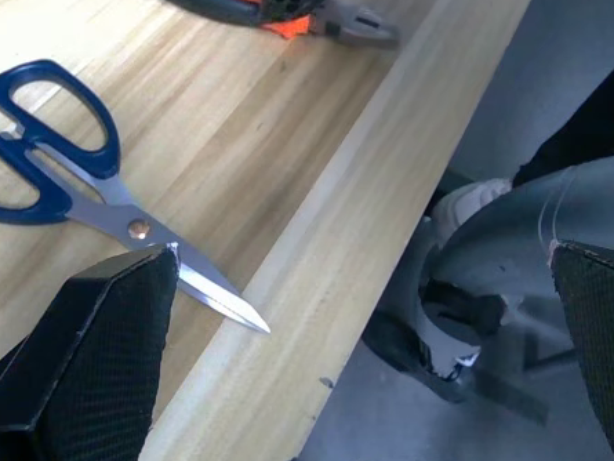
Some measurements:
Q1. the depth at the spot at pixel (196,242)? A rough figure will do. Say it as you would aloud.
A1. Twenty-five centimetres.

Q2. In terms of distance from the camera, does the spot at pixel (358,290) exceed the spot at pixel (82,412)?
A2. Yes.

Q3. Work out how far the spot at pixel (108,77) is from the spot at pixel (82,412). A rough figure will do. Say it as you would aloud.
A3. Twenty-five centimetres.

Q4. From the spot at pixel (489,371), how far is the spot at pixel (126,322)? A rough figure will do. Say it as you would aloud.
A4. Ninety-two centimetres.

